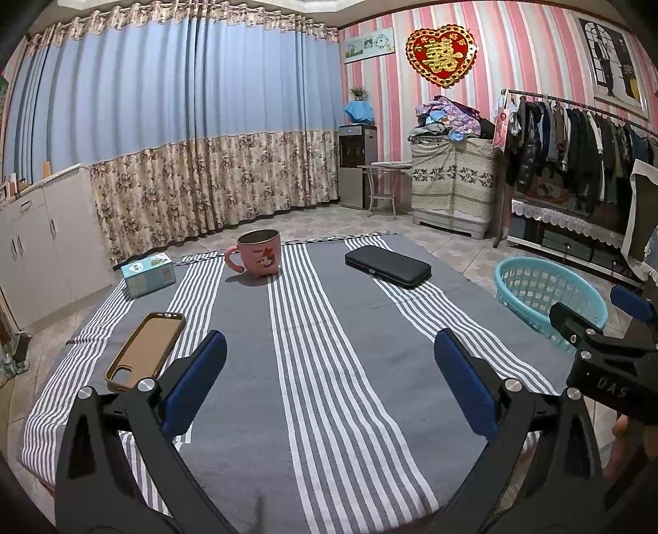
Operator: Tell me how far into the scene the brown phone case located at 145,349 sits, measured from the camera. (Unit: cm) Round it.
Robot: 25 cm or so.
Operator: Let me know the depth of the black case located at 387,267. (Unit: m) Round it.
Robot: About 0.43 m from the camera.
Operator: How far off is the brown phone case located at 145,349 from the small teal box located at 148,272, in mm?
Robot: They're about 191 mm apart.
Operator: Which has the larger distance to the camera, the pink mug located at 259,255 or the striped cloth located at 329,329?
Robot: The pink mug sits farther back.
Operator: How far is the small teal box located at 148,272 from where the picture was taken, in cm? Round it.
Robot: It's 39 cm away.
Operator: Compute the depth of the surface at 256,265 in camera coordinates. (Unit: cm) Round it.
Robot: 43 cm from the camera.
